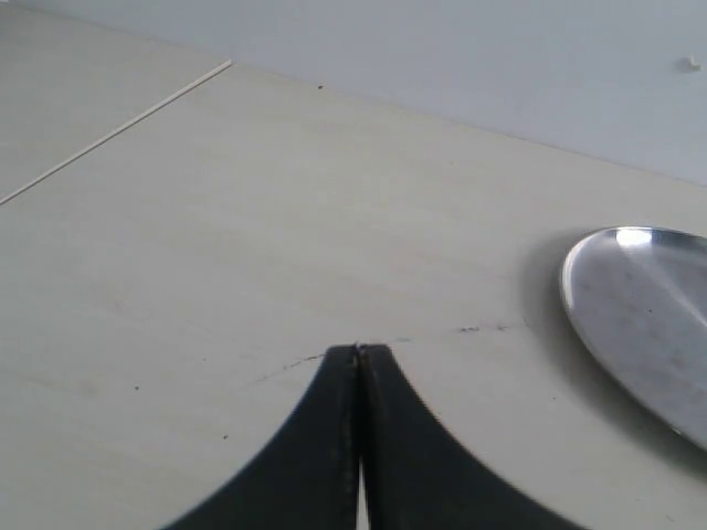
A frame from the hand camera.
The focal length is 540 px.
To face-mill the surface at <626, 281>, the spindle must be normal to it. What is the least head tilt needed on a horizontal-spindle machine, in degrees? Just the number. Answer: 86
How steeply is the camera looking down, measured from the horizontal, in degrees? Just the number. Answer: 39
